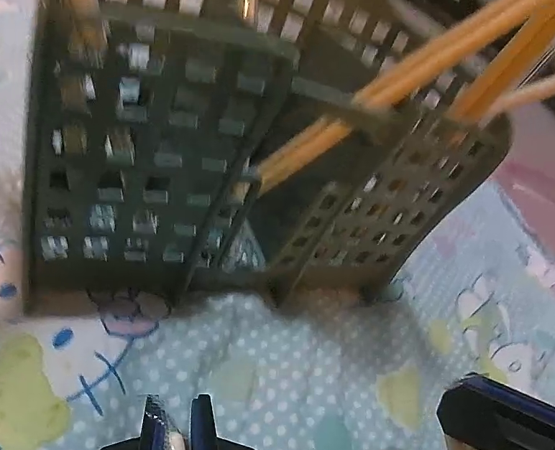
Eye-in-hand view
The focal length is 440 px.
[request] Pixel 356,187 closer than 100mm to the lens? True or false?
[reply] False
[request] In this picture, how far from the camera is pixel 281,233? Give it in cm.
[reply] About 17.5cm
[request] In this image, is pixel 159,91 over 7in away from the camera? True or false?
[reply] False
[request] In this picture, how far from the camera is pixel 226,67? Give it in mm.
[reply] About 107mm
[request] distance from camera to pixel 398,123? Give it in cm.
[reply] About 14.3cm
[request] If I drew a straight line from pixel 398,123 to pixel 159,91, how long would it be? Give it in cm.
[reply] About 7.9cm
